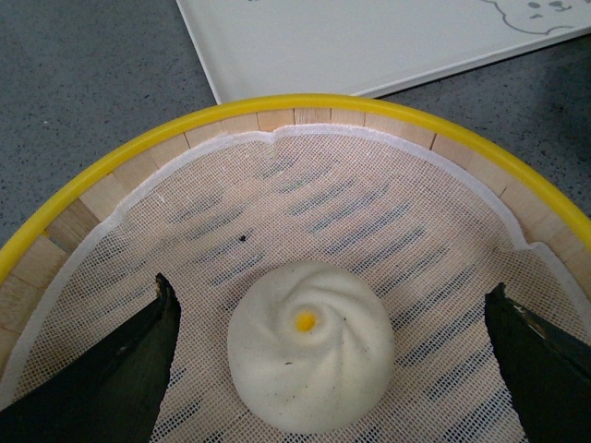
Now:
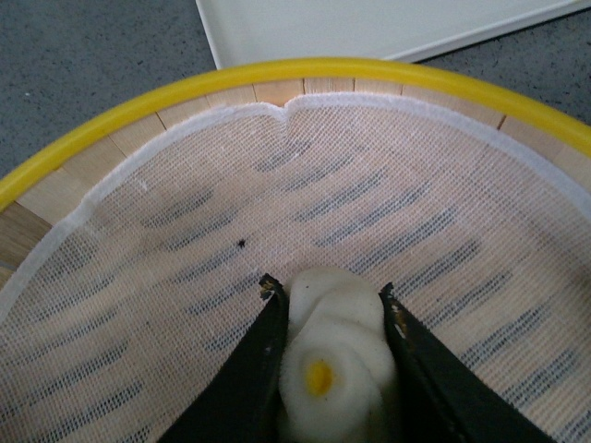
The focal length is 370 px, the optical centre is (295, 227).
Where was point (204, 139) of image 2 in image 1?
[212, 159]
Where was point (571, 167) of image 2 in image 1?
[474, 174]
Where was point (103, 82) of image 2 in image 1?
[114, 113]
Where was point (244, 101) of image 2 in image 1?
[243, 129]
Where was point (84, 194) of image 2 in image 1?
[120, 200]
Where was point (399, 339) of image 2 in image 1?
on the gripper
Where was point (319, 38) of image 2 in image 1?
[297, 78]
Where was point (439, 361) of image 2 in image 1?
on the gripper
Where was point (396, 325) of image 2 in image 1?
on the gripper
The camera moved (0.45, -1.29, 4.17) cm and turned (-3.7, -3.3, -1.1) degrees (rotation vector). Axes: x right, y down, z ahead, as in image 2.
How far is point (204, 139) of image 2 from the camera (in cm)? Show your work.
In image 1: (212, 159)
Lens distortion: small
With the camera's turn undone = (212, 159) rotated by (3.7, 3.3, 1.1) degrees = (235, 133)
Disparity in x = 235 - 204 = 31 px
Pixels from centre = 235 - 295 = -60 px
Depth = (focal length · move right - pixels from centre · move ahead) / disparity = (370 · 0.45 - (-60) · 4.17) / 31 = (166.5 - (-250.2)) / 31 = 416.7 / 31 = 13.4 cm
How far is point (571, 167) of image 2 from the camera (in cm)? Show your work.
In image 1: (474, 174)
Lens distortion: small
With the camera's turn undone = (474, 174) rotated by (3.7, 3.3, 1.1) degrees = (505, 151)
Disparity in x = 505 - 571 = -66 px
Pixels from centre = 505 - 295 = 210 px
Depth = (focal length · move right - pixels from centre · move ahead) / disparity = (370 · 0.45 - 210 · 4.17) / (-66) = (166.5 - 875.7) / (-66) = -709.2 / (-66) = 10.7 cm
